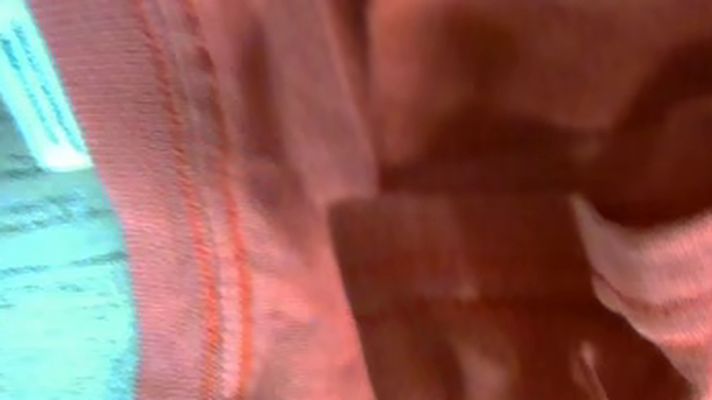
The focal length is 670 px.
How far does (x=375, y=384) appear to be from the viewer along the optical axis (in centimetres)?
13.0

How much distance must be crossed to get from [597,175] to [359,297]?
4.8cm

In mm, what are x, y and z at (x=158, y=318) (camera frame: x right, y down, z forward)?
(-38, 23, 132)

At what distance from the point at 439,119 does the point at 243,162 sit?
3.2 centimetres

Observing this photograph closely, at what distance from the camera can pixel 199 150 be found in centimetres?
10.8

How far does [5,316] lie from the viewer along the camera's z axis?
0.14 m

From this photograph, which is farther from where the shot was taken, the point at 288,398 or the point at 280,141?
the point at 288,398

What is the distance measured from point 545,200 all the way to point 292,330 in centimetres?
5.2

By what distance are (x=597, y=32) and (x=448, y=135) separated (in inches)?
1.07

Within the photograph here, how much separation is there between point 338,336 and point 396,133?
0.141 feet

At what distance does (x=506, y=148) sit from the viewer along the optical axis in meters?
0.11

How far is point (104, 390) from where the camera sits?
15.3 cm

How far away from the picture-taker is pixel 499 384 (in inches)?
4.89

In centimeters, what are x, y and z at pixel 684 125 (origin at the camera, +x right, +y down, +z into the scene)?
(5.3, -1.2, 10.5)

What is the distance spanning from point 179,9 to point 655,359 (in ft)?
0.33

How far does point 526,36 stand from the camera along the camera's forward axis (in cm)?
9.9

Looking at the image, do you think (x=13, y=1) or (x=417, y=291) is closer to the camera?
(x=13, y=1)

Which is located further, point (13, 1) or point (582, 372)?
point (582, 372)

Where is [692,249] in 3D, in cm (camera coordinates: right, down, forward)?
(5.5, 0.8, 10.6)

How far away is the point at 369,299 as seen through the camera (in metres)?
0.12

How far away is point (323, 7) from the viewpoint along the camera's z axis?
0.317 ft
